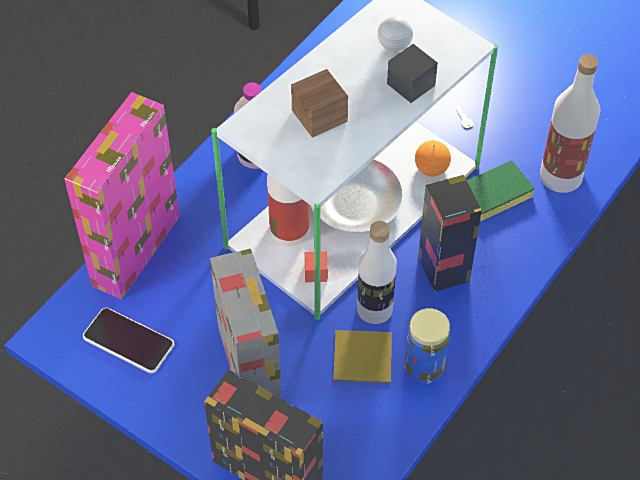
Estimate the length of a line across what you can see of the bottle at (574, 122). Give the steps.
Actual span ≈ 7.2 cm
Opposite edges: (552, 117), (595, 128)
Span in the image = √((595 - 552)² + (128 - 117)²) = 44 px
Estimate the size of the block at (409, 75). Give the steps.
Actual span ≈ 7.4 cm
Opposite edges: (397, 92), (427, 54)
Span in the image = √((427 - 397)² + (92 - 54)²) = 48 px
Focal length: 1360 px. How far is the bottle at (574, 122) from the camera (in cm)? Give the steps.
Depth = focal length × actual span / span in the image = 1360 × 7.2 / 44 = 222.5 cm
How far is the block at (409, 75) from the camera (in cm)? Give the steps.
Depth = focal length × actual span / span in the image = 1360 × 7.4 / 48 = 209.7 cm
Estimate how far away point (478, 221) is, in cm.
214.4
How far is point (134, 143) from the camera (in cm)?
207.7
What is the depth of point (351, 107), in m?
2.10
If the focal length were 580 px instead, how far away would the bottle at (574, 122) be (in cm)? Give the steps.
Depth = focal length × actual span / span in the image = 580 × 7.2 / 44 = 94.9 cm
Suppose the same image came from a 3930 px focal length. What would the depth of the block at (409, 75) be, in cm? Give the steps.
Depth = focal length × actual span / span in the image = 3930 × 7.4 / 48 = 605.9 cm
